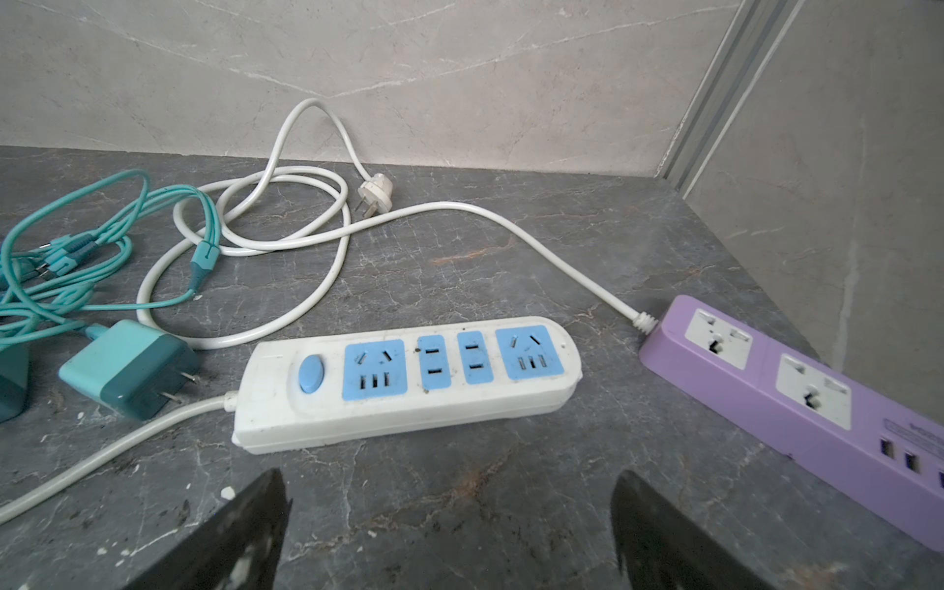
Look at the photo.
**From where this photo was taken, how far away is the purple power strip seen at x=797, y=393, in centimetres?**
The camera is 18.7 centimetres from the purple power strip seen at x=797, y=393.

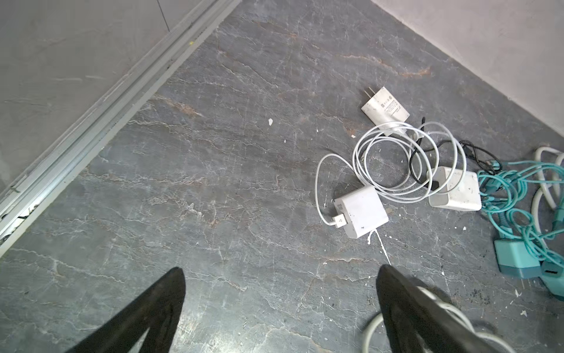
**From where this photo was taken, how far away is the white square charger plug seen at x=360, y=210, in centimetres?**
The camera is 24.8 centimetres from the white square charger plug seen at x=360, y=210.

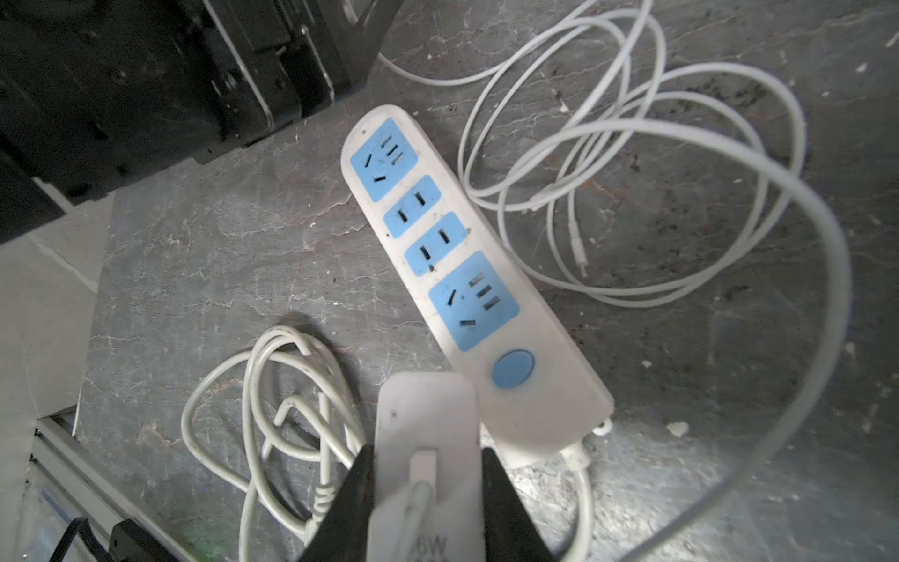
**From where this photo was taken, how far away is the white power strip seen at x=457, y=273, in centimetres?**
The camera is 15.4 centimetres from the white power strip seen at x=457, y=273.

